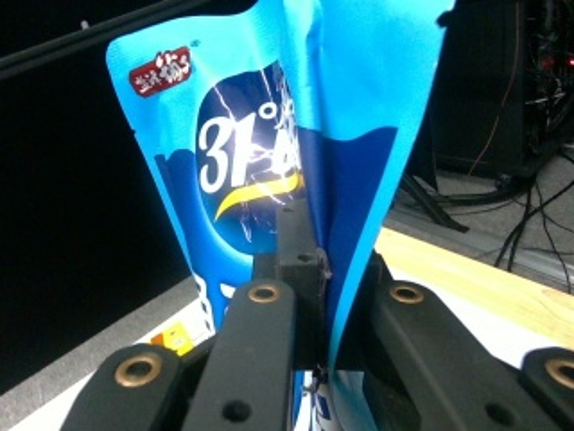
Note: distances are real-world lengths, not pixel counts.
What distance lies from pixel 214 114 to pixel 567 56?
6.251 feet

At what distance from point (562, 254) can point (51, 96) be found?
1.510 metres

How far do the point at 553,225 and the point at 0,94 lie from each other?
165.2 centimetres

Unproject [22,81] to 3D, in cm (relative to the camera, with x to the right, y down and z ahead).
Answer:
(-61.6, -31.1, 87.9)

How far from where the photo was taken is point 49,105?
3.039 ft

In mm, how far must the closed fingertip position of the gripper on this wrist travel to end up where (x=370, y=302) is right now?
39

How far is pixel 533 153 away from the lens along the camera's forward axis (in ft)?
4.996

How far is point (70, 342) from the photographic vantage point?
118.5cm

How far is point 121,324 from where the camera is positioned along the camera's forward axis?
129.7 centimetres

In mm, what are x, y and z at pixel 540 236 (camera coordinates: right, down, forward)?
(837, 68, 1310)

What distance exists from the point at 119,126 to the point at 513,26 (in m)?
1.185

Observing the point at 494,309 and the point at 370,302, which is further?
the point at 494,309

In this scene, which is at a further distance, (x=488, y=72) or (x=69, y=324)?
(x=488, y=72)

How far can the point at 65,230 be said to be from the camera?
1051 millimetres

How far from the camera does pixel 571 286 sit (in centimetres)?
111.8

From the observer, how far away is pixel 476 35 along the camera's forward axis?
1.261m

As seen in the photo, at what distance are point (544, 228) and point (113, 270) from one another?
55.44 inches

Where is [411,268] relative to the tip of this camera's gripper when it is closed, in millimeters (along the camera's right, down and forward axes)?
(151, 60, 383)

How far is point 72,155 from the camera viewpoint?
3.267 feet

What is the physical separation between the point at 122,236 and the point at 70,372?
52.1cm

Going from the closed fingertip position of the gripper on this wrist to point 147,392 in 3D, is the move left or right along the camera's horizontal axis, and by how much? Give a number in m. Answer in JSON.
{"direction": "left", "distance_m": 0.024}

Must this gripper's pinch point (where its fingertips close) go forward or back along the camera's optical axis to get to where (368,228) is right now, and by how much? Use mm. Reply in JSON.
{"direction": "back", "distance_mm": 44}

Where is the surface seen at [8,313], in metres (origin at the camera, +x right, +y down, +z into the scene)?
(-0.770, 0.270, 1.042)

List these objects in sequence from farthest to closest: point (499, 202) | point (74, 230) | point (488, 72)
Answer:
point (499, 202) → point (488, 72) → point (74, 230)

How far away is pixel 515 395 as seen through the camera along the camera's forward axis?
0.051 metres

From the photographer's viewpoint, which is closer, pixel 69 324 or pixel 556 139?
pixel 69 324

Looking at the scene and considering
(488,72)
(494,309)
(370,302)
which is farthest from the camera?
(488,72)
